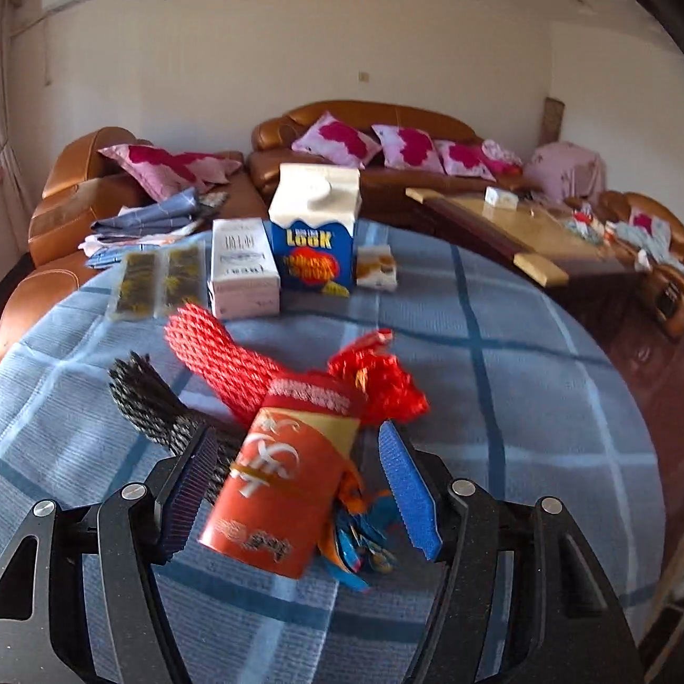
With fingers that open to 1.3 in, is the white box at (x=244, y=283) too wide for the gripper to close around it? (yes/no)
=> Yes
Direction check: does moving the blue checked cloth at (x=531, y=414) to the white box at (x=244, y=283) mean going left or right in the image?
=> Left
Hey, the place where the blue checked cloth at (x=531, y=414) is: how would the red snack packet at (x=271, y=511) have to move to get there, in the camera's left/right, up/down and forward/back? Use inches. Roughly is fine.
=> Right: 7 in, up: 1 in and forward: 2 in
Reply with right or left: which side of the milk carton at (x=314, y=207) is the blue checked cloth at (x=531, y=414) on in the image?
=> Right
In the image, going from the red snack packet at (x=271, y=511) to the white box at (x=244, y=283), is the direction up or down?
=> Up
